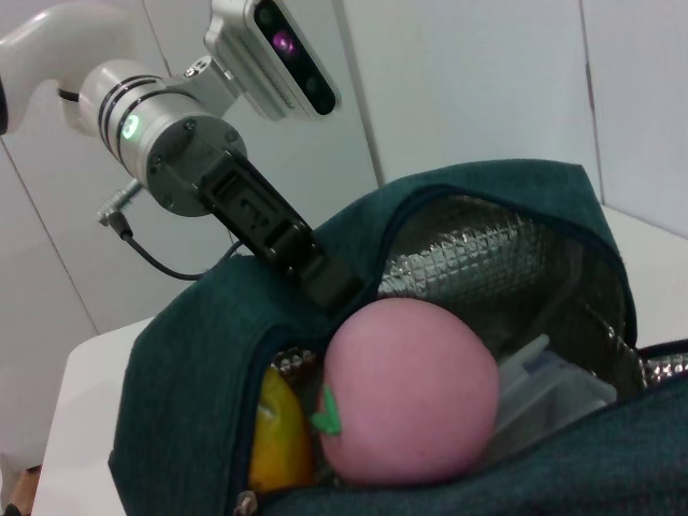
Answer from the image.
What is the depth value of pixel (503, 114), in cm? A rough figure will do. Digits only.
82
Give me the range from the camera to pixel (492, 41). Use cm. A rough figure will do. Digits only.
78
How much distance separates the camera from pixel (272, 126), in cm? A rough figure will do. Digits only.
140
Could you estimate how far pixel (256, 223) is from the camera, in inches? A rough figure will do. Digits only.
11
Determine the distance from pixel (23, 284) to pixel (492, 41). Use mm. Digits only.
1200
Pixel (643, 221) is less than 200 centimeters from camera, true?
yes
